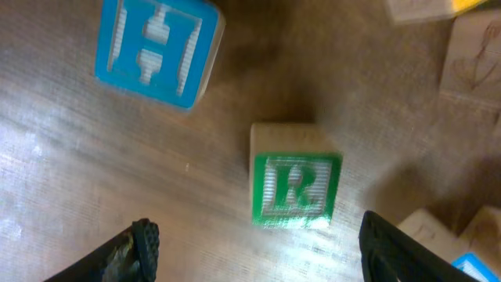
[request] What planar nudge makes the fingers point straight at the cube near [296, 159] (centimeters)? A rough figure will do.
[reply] right: 2 and up: 3
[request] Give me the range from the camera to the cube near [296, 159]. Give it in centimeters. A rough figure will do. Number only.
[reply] 9
